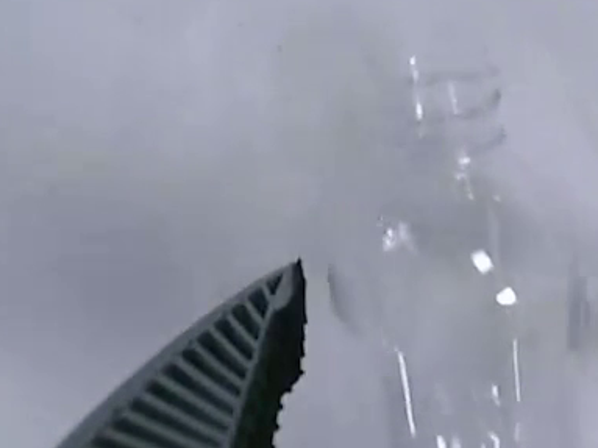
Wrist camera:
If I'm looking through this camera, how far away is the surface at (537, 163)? 13.1cm.
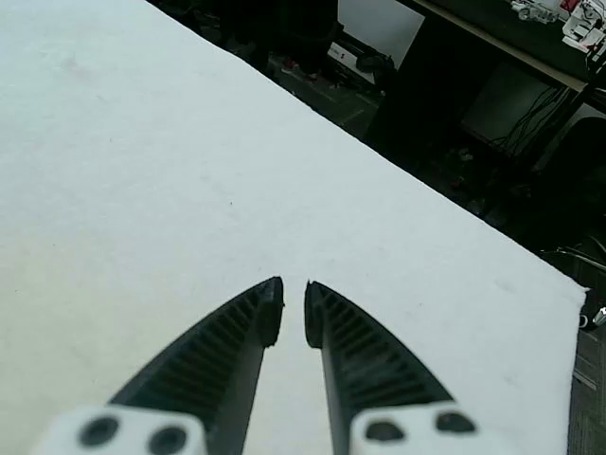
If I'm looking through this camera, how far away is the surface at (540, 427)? 27.7cm.
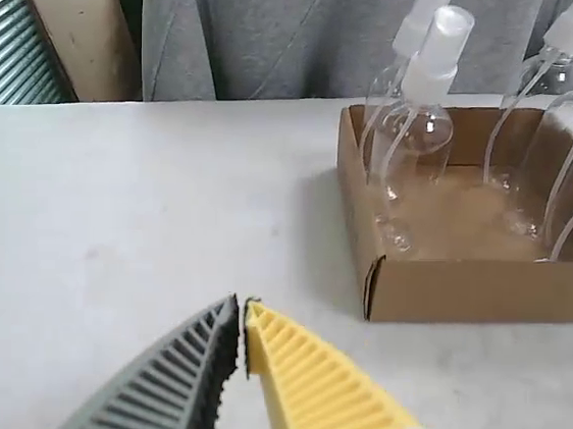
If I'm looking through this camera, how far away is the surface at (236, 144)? 41.8cm.
